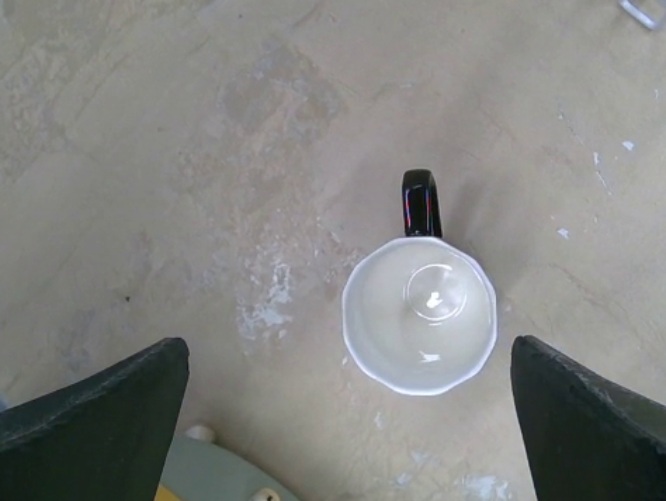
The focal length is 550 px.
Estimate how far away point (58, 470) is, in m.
0.087
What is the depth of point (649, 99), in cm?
36.1
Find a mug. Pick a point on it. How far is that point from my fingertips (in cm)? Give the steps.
Where the fingertips would meet: at (347, 350), depth ≈ 14.8 cm
Mug: at (419, 299), depth ≈ 39.8 cm
Ahead = object depth - fingertip depth = 39.8 - 14.8 = 25.0 cm
Right of the fingertips ≈ 3.8 cm
Down from the fingertips ≈ 0.5 cm
Distance = √(ahead² + right² + down²) = √(25.0² + 3.8² + 0.5²) = 25.3 cm
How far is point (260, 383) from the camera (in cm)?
42.9
